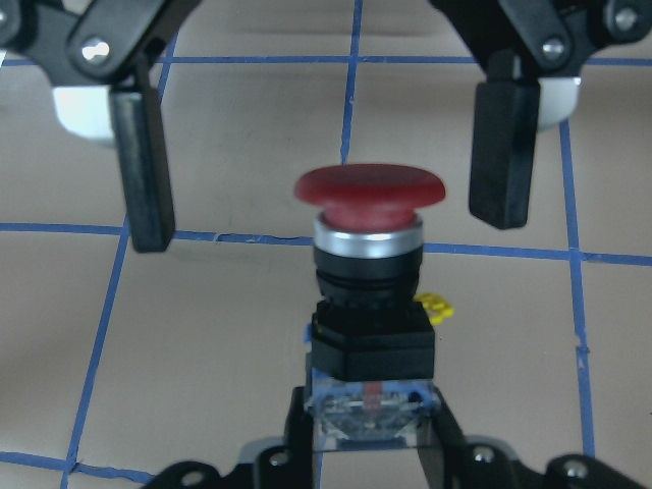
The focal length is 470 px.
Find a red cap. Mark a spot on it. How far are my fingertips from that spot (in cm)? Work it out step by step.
Where the fingertips would meet: pixel (365, 415), depth ≈ 16.0 cm
Red cap: pixel (370, 198), depth ≈ 12.0 cm
Ahead = object depth - fingertip depth = 12.0 - 16.0 = -4.0 cm
Right of the fingertips ≈ -0.2 cm
Down from the fingertips ≈ -7.0 cm
Distance = sqrt(ahead^2 + right^2 + down^2) = sqrt((-4.0)^2 + (-0.2)^2 + (-7.0)^2) = 8.1 cm
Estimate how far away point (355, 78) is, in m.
0.57
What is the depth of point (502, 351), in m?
0.45
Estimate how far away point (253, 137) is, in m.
0.55
